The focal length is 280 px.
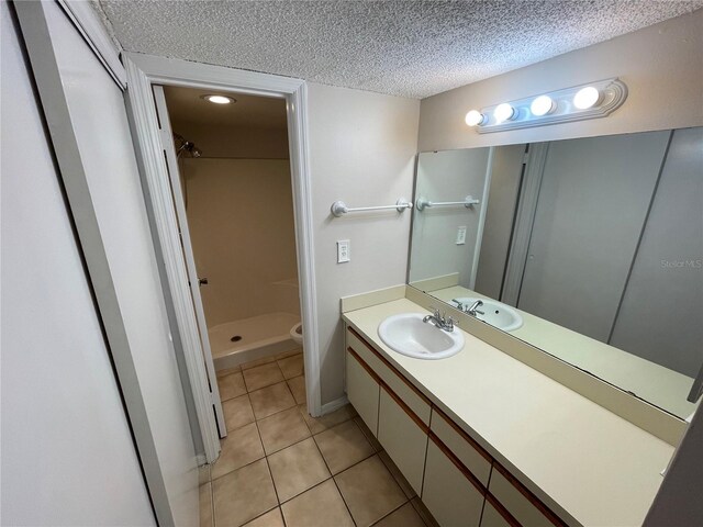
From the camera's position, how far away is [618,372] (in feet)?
3.43

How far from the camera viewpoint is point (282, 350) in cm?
271

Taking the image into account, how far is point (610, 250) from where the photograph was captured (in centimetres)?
106

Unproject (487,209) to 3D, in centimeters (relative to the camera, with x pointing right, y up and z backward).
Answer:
(74, 30, -151)

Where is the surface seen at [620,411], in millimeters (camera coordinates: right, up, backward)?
(992, -545, -1022)

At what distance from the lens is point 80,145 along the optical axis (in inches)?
21.0

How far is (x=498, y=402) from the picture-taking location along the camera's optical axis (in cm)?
108

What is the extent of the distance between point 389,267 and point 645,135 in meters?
1.31

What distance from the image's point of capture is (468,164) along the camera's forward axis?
1.56 metres

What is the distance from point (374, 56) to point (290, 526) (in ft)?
7.10

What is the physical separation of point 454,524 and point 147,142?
2.01 m

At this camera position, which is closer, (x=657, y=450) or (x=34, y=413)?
(x=34, y=413)

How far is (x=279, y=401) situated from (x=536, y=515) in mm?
1730

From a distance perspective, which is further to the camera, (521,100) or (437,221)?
(437,221)

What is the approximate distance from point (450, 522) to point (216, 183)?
9.85 feet

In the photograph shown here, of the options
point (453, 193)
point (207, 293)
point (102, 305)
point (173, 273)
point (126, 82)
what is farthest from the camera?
point (207, 293)

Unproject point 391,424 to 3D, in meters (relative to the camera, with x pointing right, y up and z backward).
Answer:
(0.21, -0.85, -1.46)

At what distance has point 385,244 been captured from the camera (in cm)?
185

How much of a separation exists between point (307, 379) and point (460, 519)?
3.67ft

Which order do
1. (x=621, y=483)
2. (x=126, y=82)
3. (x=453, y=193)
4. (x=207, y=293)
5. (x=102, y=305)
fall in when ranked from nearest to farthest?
(x=102, y=305) < (x=621, y=483) < (x=126, y=82) < (x=453, y=193) < (x=207, y=293)

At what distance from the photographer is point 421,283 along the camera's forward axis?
193 cm

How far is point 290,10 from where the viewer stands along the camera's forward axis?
0.81 metres

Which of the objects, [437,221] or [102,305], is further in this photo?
[437,221]
